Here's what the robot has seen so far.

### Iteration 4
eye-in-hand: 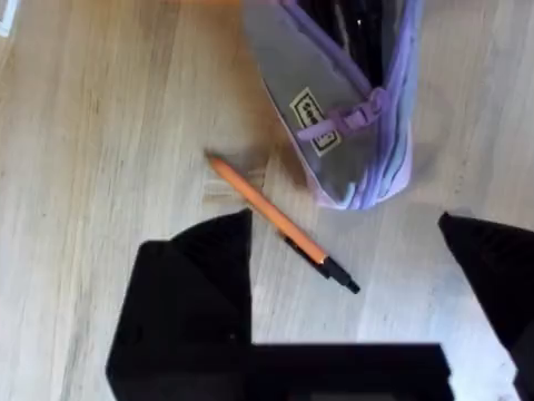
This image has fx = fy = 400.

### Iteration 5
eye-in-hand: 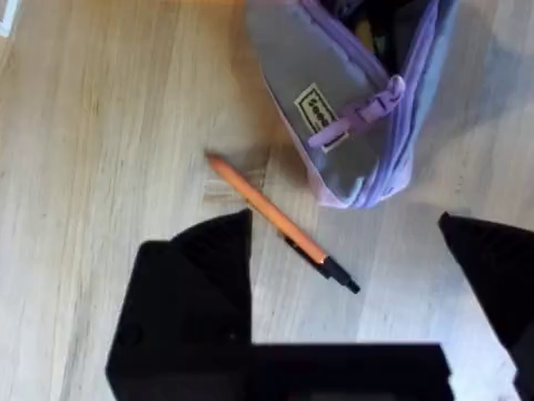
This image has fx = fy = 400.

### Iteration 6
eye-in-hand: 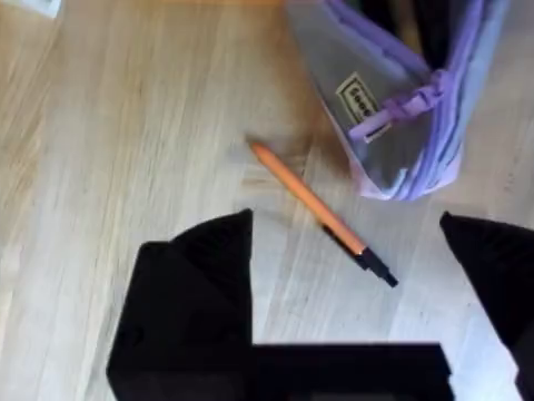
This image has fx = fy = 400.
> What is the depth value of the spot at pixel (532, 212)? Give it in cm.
about 28.7 centimetres
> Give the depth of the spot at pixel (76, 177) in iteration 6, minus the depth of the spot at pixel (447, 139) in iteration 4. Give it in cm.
4.8 centimetres
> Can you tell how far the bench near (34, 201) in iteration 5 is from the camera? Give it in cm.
about 33.7 centimetres
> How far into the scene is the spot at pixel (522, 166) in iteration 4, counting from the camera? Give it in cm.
about 29.3 centimetres
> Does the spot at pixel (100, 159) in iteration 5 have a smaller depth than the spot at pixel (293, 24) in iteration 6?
nope
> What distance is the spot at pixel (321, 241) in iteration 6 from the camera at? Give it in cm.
about 31.2 centimetres
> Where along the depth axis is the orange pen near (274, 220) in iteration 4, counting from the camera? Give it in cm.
about 30.7 centimetres
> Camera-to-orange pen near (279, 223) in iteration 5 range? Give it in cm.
about 30.6 centimetres
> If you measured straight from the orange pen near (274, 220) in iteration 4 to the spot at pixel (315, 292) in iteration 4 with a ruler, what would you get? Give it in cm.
about 6.4 centimetres
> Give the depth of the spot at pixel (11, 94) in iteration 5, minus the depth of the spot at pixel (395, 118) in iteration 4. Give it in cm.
11.1 centimetres
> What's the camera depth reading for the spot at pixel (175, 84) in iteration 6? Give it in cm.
about 32.6 centimetres
